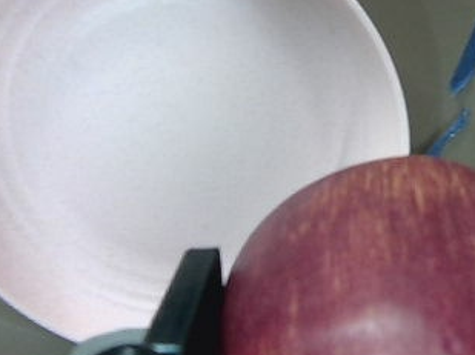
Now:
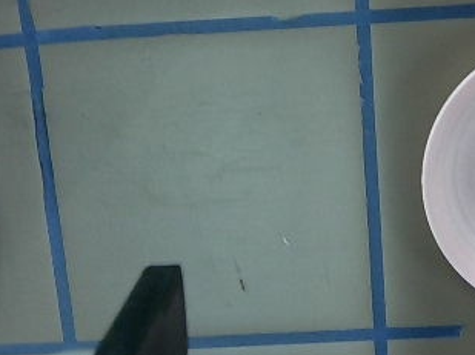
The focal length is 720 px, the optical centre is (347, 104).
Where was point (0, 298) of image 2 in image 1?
out of view
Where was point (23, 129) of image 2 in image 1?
out of view
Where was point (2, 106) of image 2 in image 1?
out of view
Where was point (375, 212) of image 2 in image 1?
out of view
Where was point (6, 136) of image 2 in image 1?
out of view
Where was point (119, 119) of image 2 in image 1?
out of view
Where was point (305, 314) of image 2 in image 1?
out of view
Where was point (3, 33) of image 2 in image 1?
out of view
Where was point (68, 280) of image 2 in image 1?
out of view
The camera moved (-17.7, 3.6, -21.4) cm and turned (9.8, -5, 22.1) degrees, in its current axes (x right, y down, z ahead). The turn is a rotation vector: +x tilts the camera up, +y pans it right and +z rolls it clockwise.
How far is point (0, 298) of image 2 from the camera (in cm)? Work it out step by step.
In image 1: out of view, so can't triangulate
Estimated depth ~ 55.0 cm
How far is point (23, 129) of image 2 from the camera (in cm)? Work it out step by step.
In image 1: out of view, so can't triangulate
Estimated depth ~ 52.6 cm
